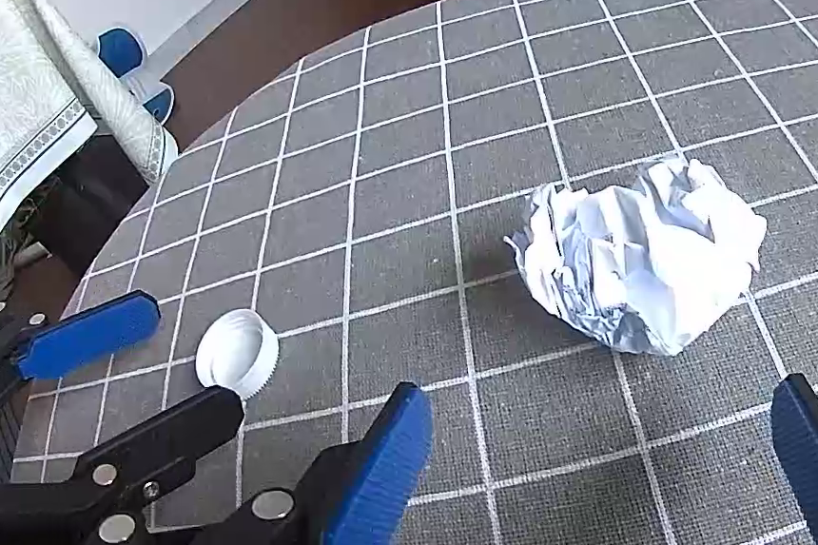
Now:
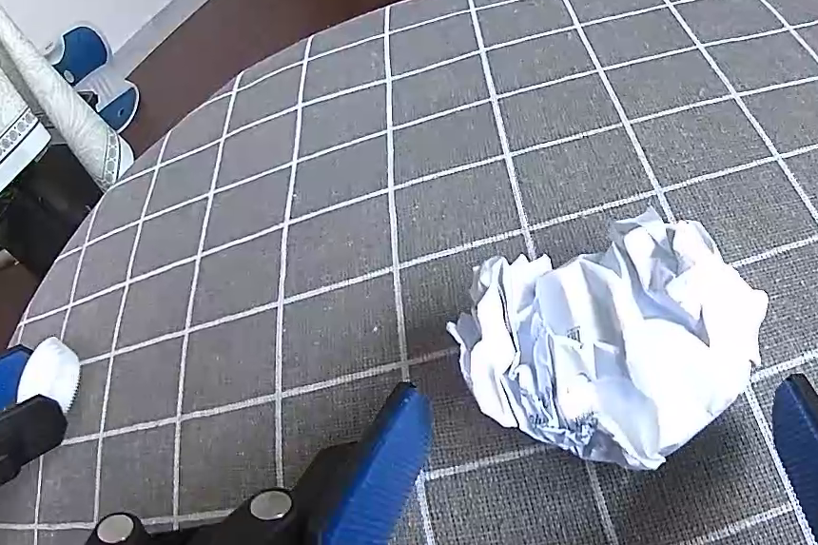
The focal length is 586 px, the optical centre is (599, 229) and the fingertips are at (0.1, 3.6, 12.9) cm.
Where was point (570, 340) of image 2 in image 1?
[605, 241]
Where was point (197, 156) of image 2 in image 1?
[263, 128]
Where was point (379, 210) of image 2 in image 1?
[438, 167]
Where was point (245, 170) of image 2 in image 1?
[312, 139]
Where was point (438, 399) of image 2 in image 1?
[490, 313]
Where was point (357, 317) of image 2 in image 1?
[418, 251]
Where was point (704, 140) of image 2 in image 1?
[718, 111]
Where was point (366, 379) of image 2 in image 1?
[427, 300]
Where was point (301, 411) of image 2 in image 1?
[367, 329]
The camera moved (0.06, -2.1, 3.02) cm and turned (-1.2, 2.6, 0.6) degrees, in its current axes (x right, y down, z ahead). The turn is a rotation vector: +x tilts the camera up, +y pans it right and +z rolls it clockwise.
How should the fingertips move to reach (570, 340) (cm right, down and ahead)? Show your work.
In image 1: (605, 241)
Lens distortion: small
Corrected for the turn = (605, 241) rotated by (1.2, -2.6, -0.6) degrees = (578, 229)
Parallax in y = 229 − 340 = -111 px
Pixels from centre = 229 − 229 = 0 px
Depth = (focal length × move down − pixels from centre × move ahead) ÷ parallax = (586 × (-2.1) − 0 × 3.02) ÷ (-111) = (-1230.6 − 0) ÷ (-111) = -1230.6 ÷ (-111) = 11.1 cm
Right of the camera = (x − centre x) × depth ÷ focal length = (570 − 599) × 11.1 ÷ 586 = -0.5 cm
Down from the camera = (y − centre y) × depth ÷ focal length = (340 − 229) × 11.1 ÷ 586 = 2.1 cm
Offset = (right, down, depth) − fingertips = (-0.5, 2.1, 11.1) − (0.1, 3.6, 12.9) = (-0.6, -1.5, -1.8) cm
Between the fingers? no
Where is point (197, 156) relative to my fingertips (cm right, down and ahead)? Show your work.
In image 1: (263, 128)
Lens distortion: large, but it mostly cancels out here
Corrected for the turn = (263, 128) rotated by (1.2, -2.6, -0.6) degrees = (224, 116)
Parallax in y = 116 − 156 = -40 px
Pixels from centre = 116 − 229 = -113 px
Depth = (focal length × move down − pixels from centre × move ahead) ÷ parallax = (586 × (-2.1) − (-113) × 3.02) ÷ (-40) = (-1230.6 − (-341.26)) ÷ (-40) = -889.34 ÷ (-40) = 22.2 cm
Right of the camera ≈ -18.5 cm
Down from the camera ≈ -3.4 cm
Offset = (right, down, depth) − fingertips = (-18.5, -3.4, 22.2) − (0.1, 3.6, 12.9) = (-18.6, -7.0, 9.3) cm
Between the fingers? no
